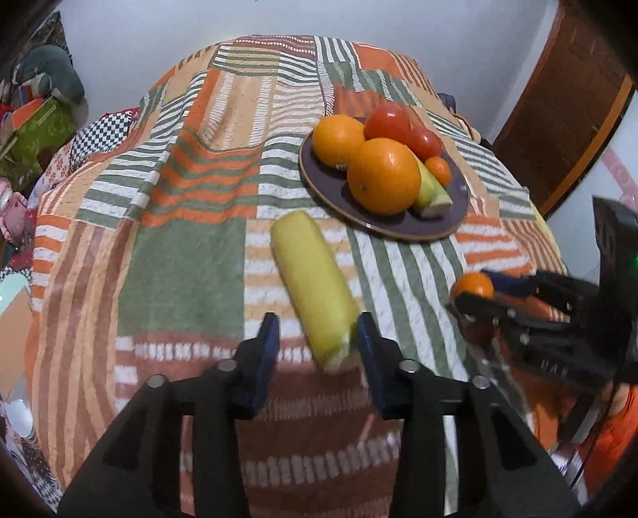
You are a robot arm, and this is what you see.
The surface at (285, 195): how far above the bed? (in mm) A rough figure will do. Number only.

0

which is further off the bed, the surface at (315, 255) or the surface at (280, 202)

surface at (315, 255)

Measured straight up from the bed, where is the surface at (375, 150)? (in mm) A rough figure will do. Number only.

58

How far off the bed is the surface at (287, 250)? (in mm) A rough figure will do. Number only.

19

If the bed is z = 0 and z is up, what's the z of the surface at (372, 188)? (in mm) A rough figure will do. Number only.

36

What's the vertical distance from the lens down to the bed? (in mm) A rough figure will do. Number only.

153

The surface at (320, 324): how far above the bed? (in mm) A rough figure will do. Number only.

21

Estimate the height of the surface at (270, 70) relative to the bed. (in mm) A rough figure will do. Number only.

46

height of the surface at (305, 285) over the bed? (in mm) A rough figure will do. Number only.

20

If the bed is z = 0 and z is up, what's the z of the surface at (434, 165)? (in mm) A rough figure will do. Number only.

34

